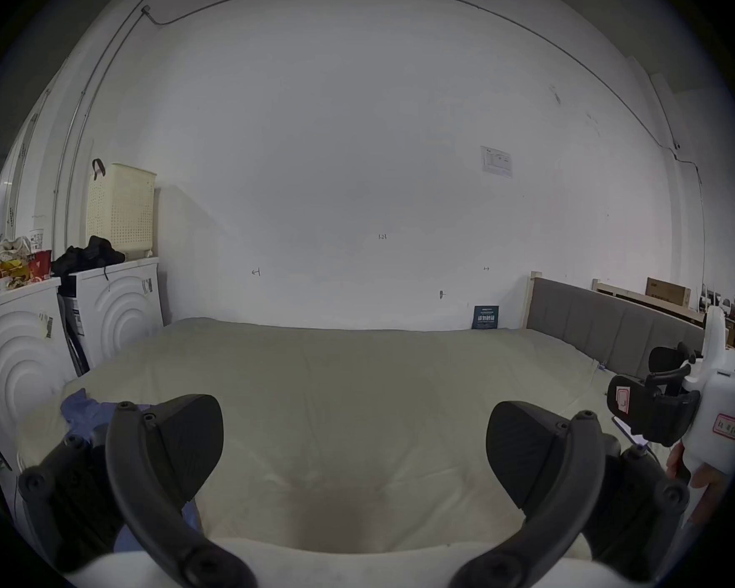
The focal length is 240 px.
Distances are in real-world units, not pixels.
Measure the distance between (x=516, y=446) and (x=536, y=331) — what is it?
139.5 centimetres

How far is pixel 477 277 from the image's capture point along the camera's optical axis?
1.235 metres

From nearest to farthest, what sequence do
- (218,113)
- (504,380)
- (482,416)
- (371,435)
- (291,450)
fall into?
(291,450), (371,435), (482,416), (504,380), (218,113)

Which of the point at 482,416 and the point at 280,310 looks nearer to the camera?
the point at 482,416

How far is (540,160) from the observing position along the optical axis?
1.124m

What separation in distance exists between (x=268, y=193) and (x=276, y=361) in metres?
0.821

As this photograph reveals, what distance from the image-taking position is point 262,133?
3.237 feet

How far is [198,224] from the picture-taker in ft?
3.448

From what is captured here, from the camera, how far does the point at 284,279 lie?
1.153 metres

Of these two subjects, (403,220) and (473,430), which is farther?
(403,220)

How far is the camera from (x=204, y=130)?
93.5 centimetres

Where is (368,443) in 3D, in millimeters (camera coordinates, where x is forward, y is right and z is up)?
(444, 6, -322)

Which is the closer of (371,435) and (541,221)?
(371,435)

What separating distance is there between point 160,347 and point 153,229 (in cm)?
84.4

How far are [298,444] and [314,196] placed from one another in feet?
3.435

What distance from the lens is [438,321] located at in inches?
49.71

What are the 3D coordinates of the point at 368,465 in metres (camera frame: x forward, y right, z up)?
(0.385, 0.005, -0.335)

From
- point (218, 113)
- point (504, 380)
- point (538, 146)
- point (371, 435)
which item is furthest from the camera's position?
point (538, 146)

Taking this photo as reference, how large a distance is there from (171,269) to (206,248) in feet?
0.988

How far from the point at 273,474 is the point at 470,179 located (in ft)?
4.762

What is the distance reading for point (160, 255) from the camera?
105.4cm

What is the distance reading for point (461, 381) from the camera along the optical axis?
2.306 feet

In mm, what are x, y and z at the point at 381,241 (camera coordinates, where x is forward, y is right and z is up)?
(1157, 70, 263)
